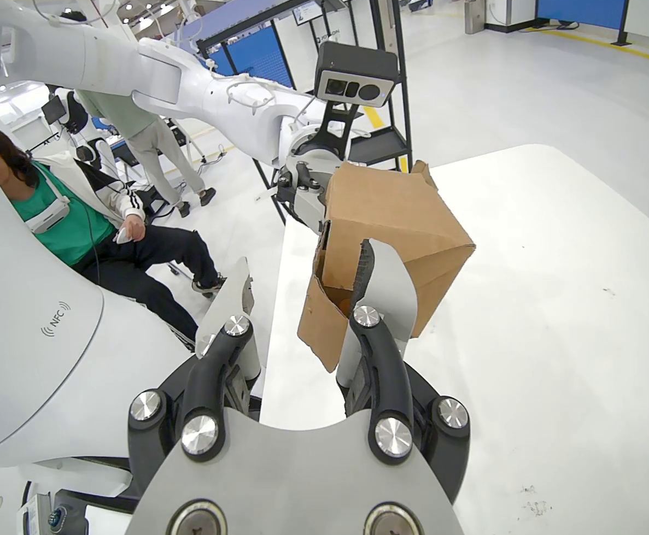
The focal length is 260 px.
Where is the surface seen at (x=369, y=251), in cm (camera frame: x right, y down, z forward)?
(1.6, -0.5, 10.8)

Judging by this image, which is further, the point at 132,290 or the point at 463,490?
the point at 132,290

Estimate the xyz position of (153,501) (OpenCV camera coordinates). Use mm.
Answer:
(-34, 47, 48)

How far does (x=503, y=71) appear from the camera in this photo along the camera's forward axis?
2.531m

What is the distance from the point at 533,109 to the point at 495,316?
244.0cm

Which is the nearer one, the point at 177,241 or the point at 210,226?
the point at 177,241

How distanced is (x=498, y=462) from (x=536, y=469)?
3.4 centimetres

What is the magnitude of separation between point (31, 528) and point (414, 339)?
5.002 feet

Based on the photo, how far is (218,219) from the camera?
7.493 ft

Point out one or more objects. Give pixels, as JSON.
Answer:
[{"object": "black shelf rack", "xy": [390, 110]}]

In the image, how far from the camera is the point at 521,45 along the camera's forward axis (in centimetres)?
286.6

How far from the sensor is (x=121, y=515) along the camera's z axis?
571mm

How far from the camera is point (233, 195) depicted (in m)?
2.515

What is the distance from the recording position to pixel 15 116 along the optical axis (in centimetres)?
317.1

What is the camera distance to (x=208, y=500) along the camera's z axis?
0.050 m

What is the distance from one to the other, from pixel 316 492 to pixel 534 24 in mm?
5211

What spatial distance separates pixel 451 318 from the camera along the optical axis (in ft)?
1.205

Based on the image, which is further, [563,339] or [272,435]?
[563,339]
